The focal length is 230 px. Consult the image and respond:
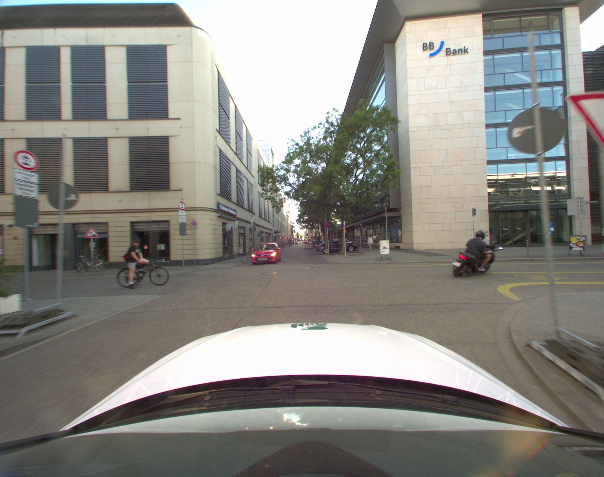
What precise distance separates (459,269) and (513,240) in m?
23.8

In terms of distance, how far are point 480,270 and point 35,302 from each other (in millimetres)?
14360

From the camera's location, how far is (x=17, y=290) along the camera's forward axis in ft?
18.0

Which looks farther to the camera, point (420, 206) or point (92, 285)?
point (420, 206)

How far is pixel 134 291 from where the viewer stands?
7.60m

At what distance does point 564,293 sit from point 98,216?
2476 centimetres

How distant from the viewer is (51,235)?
700 inches

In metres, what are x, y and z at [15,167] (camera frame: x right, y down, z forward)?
(-8.41, -1.99, 6.54)

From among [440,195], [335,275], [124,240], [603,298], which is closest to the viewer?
[603,298]

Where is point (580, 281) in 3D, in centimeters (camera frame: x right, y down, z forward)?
(819, 132, 674)

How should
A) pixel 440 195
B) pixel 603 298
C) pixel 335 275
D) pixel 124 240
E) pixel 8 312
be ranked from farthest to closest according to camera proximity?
pixel 440 195, pixel 124 240, pixel 335 275, pixel 8 312, pixel 603 298

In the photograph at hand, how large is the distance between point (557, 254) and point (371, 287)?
15.6m

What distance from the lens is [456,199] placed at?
811 inches

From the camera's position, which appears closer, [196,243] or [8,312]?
[8,312]

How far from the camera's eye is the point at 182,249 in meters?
17.0

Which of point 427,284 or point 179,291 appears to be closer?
point 427,284

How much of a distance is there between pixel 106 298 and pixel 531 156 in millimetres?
10184

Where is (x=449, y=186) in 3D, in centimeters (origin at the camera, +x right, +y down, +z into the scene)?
(1314, -461, 2068)

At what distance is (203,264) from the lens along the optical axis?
1703 centimetres

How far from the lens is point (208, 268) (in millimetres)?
14048

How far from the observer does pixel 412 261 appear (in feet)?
45.4

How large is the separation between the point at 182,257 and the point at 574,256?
25.2 metres

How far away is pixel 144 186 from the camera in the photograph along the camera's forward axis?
55.9 feet
